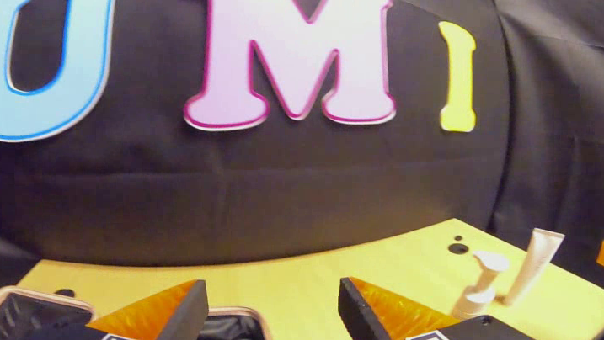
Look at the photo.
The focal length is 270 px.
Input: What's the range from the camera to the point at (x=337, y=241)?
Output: 21.9 inches
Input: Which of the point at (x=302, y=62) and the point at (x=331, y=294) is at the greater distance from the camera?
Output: The point at (x=331, y=294)
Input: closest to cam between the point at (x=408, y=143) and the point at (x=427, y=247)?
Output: The point at (x=408, y=143)
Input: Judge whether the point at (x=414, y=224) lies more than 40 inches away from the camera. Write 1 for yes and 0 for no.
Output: 0
